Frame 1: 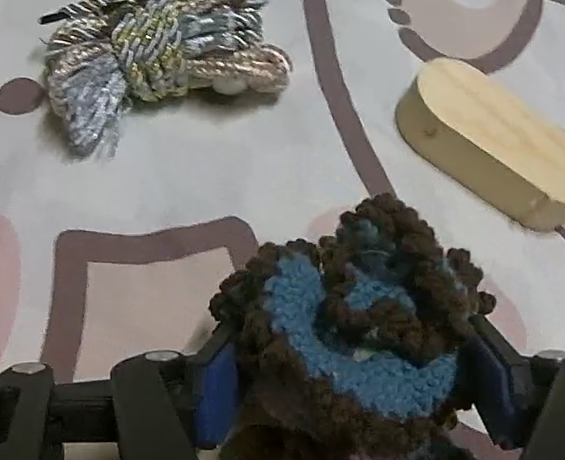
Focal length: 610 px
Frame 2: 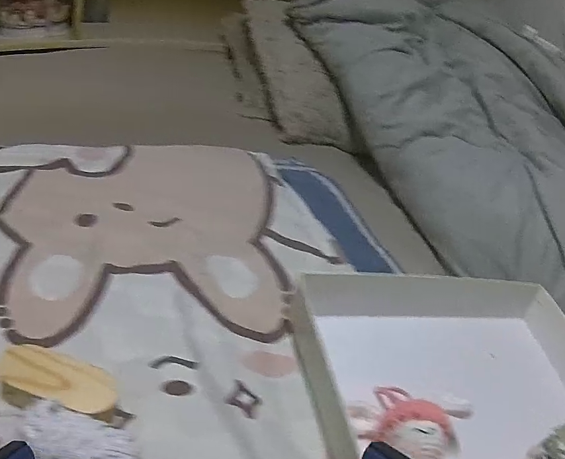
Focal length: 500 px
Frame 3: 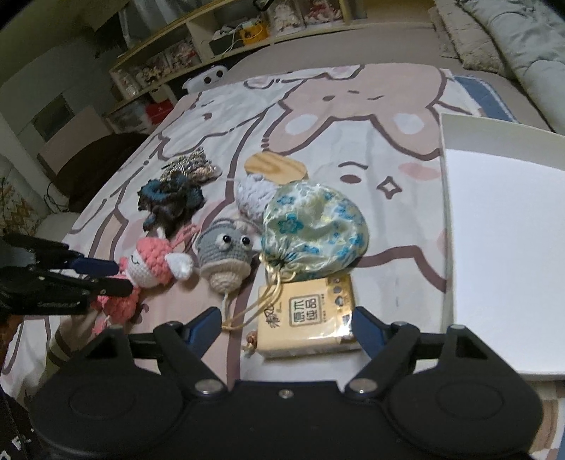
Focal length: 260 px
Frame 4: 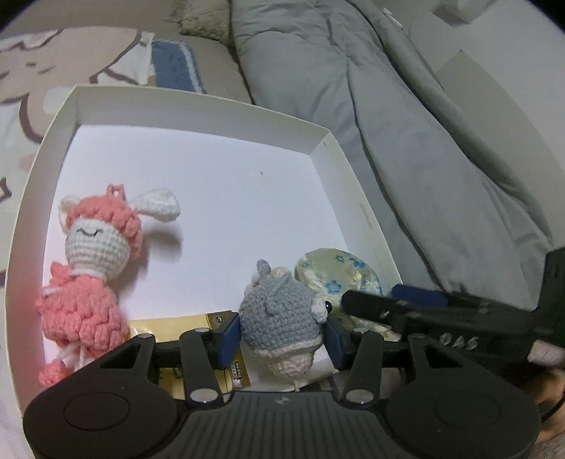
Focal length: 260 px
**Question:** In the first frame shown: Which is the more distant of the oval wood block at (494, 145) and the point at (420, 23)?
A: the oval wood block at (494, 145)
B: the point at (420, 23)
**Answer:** B

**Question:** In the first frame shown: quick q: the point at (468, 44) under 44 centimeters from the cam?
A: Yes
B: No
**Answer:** A

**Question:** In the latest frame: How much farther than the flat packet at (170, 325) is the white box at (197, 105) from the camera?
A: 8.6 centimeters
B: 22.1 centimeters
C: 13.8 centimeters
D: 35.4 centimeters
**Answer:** A

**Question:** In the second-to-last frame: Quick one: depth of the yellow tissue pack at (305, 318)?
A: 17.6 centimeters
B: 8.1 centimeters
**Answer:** A

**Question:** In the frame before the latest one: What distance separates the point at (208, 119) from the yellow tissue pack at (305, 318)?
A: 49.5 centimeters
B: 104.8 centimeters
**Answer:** A

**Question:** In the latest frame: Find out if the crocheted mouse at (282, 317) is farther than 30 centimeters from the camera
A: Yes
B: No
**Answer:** B

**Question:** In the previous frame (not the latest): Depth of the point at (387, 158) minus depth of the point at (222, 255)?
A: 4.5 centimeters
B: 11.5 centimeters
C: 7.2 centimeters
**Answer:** C

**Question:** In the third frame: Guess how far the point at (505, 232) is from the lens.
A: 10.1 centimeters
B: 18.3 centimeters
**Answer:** B

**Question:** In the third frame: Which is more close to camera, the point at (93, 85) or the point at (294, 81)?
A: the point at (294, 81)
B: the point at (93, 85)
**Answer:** A

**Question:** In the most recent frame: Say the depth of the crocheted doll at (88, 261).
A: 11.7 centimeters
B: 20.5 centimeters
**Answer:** A

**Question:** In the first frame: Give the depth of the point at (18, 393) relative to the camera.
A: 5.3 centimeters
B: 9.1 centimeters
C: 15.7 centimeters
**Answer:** B

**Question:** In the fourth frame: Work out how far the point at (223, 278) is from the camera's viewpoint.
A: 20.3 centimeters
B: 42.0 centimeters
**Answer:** A

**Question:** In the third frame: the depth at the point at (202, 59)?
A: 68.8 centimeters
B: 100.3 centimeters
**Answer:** B

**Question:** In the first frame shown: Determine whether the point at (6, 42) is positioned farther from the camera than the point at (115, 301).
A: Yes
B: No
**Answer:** A

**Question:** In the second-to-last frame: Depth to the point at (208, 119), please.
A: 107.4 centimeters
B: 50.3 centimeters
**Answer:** B

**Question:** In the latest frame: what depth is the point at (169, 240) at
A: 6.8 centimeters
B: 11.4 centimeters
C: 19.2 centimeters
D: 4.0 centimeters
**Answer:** C

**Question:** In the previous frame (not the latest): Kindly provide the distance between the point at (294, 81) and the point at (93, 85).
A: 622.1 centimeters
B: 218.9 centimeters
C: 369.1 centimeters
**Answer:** B

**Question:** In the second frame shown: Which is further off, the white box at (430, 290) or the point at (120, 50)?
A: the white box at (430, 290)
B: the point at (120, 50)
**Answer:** B

